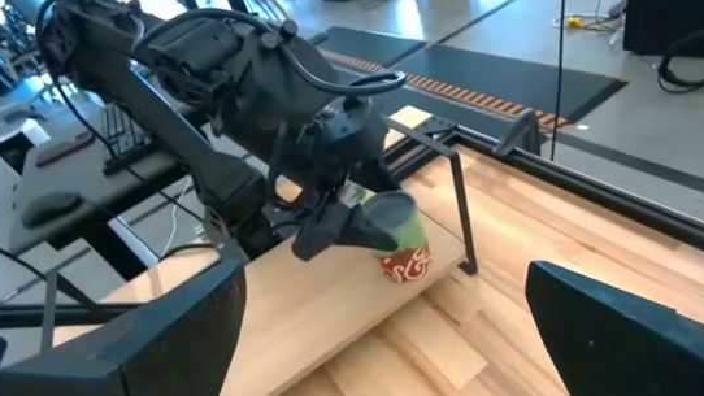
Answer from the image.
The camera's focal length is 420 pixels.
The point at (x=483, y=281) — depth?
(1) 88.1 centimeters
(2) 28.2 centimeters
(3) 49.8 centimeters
3
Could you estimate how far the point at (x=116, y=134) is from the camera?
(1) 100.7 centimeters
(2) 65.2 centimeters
1
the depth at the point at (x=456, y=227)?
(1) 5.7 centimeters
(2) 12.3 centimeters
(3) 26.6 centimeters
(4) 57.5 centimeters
4
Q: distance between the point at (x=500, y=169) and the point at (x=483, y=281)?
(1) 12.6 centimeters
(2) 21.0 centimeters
2
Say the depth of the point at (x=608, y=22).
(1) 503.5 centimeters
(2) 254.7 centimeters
2
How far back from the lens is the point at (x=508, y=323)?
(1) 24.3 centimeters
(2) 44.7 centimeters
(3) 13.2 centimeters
2
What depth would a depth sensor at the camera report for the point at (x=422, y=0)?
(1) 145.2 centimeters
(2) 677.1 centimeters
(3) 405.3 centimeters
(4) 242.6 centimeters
3
